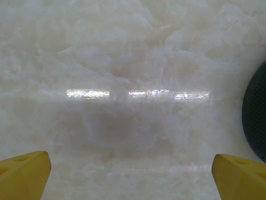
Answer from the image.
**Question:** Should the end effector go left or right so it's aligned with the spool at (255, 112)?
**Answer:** right

